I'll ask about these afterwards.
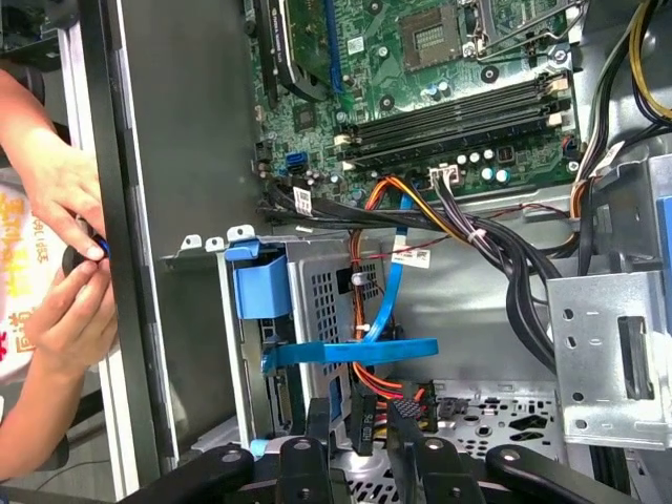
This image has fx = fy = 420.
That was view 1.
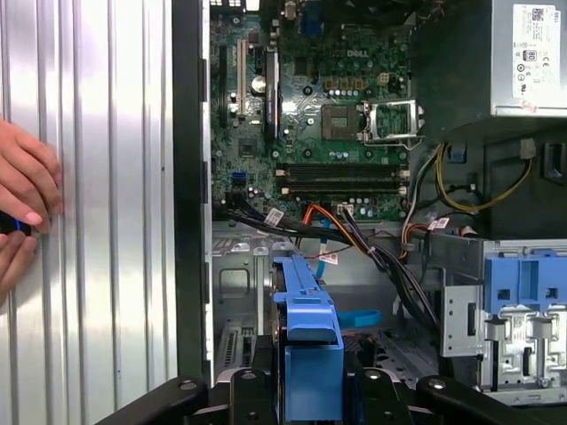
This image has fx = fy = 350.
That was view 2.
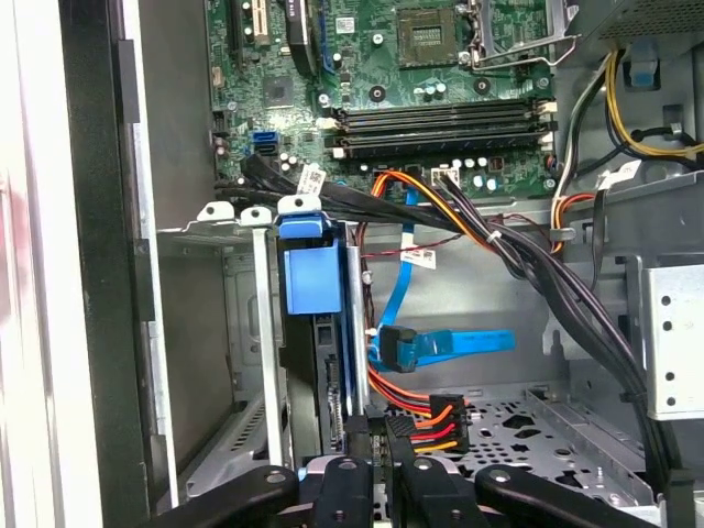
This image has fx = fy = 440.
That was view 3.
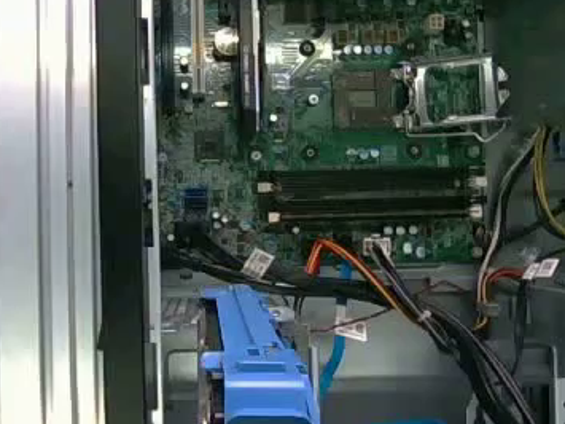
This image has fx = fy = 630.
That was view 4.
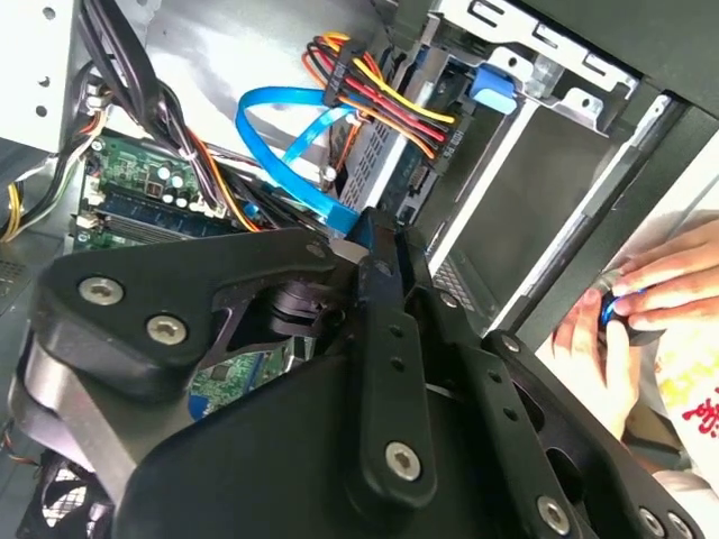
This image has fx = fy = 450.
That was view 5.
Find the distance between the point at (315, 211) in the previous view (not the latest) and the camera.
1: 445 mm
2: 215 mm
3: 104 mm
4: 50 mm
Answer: 1
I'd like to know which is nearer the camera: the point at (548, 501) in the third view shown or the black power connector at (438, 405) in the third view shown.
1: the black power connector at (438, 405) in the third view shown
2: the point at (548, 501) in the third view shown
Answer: 2
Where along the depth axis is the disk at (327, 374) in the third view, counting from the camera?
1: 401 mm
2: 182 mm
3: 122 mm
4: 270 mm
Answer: 2
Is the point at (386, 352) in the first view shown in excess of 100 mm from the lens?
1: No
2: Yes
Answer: 2
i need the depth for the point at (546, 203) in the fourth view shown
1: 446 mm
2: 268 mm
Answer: 1
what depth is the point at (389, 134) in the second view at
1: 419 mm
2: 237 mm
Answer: 1
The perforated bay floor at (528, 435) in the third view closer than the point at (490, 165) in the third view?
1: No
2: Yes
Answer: 2
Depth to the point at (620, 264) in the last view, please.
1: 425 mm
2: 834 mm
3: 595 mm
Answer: 1
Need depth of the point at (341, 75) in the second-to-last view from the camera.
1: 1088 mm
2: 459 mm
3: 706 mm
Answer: 2
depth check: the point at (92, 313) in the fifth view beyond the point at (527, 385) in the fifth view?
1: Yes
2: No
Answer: 2
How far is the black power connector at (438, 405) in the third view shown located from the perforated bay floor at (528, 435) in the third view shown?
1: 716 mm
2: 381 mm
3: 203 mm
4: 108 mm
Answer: 4
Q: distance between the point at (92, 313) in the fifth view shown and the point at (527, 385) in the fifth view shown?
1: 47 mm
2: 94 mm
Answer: 2
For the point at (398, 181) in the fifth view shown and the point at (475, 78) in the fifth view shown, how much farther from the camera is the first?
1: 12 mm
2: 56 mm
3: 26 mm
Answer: 3
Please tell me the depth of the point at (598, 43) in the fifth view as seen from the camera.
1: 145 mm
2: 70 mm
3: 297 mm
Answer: 1
